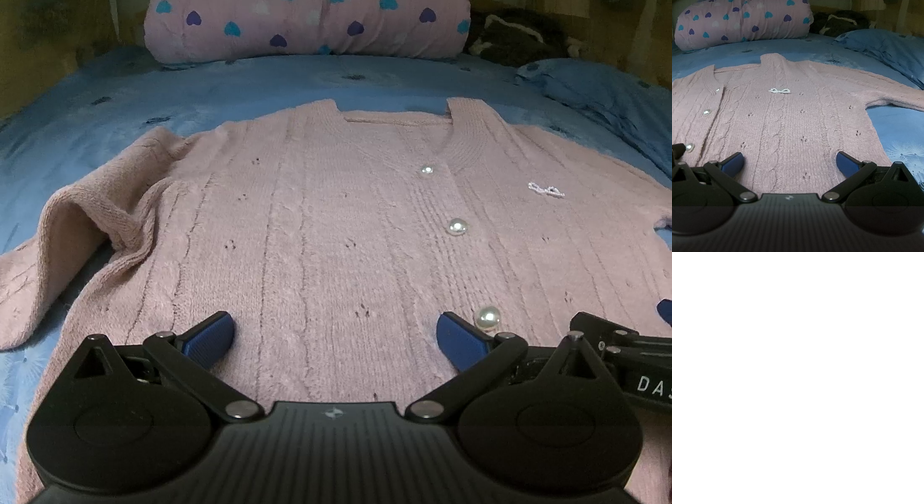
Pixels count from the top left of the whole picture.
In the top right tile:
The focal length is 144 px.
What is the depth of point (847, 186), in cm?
6.2
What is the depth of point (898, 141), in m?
0.151
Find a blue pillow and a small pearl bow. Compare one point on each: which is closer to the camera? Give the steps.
Blue pillow: pixel (894, 46), depth ≈ 41.8 cm
Small pearl bow: pixel (783, 91), depth ≈ 24.1 cm
Depths: 24.1 < 41.8
Closer to the camera: small pearl bow
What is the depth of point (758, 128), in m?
0.167
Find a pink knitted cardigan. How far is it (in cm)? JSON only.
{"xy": [787, 120], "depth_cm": 17.7}
